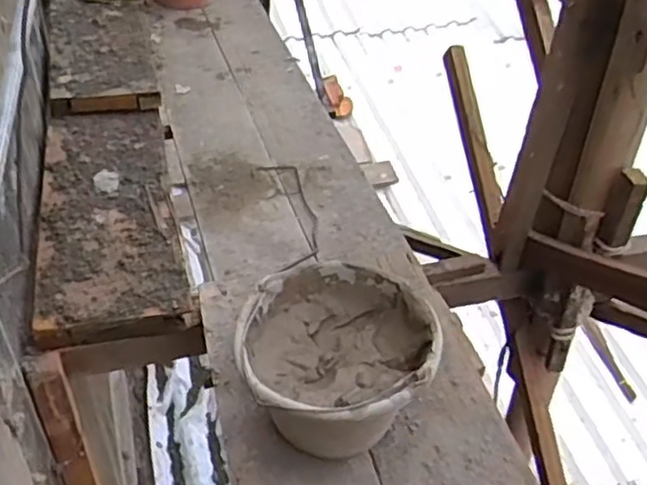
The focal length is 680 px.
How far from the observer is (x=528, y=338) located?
134.4cm

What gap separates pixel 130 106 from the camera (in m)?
1.601

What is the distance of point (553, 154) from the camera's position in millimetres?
1157

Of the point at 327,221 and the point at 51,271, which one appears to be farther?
the point at 327,221

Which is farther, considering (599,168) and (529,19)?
(529,19)

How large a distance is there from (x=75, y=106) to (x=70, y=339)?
2.201 feet

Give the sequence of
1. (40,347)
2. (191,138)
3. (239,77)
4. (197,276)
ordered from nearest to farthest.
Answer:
1. (40,347)
2. (197,276)
3. (191,138)
4. (239,77)

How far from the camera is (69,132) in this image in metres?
1.517

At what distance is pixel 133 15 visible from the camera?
6.497 ft

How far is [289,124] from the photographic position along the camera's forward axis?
1632 millimetres

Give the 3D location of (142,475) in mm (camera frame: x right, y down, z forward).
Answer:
(-705, 912, 2665)

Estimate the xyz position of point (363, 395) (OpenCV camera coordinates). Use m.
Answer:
(0.050, 0.188, 0.839)

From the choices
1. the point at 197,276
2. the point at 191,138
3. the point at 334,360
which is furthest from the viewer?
the point at 191,138

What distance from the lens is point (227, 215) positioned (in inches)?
53.47

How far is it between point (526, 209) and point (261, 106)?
0.753m

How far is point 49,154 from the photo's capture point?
145.6cm

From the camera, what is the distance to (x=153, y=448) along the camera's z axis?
2777mm

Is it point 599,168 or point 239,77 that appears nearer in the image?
point 599,168

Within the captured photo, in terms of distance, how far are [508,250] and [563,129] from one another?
27.1 cm

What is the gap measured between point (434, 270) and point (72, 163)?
78.6 centimetres

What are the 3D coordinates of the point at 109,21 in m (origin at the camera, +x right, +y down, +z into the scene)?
(-0.597, -0.618, 1.907)

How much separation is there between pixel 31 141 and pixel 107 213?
0.944ft

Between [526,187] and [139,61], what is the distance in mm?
978
